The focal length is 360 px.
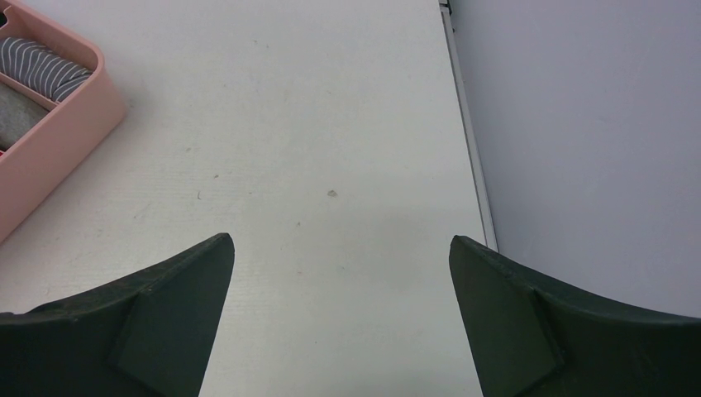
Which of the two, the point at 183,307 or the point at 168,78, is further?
the point at 168,78

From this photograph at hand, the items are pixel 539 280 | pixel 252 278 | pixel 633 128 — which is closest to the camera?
pixel 539 280

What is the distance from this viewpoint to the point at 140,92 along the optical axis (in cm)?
42.1

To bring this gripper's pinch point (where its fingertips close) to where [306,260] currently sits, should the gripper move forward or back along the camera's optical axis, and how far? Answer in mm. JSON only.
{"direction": "forward", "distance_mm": 234}

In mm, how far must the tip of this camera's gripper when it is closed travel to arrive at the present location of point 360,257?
249

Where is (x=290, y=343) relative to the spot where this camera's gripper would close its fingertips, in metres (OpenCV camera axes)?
(-0.053, 0.124, 0.202)

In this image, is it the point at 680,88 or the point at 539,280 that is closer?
the point at 539,280

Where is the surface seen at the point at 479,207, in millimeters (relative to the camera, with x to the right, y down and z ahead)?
(165, 11, 447)

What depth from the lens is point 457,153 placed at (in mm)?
465

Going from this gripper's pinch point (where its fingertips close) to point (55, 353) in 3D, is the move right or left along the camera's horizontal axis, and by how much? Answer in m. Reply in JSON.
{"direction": "left", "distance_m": 0.045}

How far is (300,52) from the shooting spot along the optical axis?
481 mm

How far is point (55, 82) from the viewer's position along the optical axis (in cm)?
34.1

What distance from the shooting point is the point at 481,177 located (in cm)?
48.1

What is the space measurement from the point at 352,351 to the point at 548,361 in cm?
30.6

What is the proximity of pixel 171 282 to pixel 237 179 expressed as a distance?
1.050 feet

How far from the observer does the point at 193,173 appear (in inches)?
15.63

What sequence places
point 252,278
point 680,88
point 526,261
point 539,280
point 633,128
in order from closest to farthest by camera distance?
point 539,280 → point 680,88 → point 633,128 → point 252,278 → point 526,261

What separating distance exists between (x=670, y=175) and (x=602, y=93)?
98 millimetres

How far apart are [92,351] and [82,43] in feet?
1.280

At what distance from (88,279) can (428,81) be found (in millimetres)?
463

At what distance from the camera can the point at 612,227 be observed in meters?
0.319

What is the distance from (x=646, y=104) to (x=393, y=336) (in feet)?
0.997

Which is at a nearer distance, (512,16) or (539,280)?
(539,280)

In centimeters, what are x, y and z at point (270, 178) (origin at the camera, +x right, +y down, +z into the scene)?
(-8.8, -2.3, 41.0)

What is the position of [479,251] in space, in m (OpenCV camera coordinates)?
(0.044, 0.018, 0.119)

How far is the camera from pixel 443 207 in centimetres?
43.3

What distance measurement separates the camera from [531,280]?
93 mm
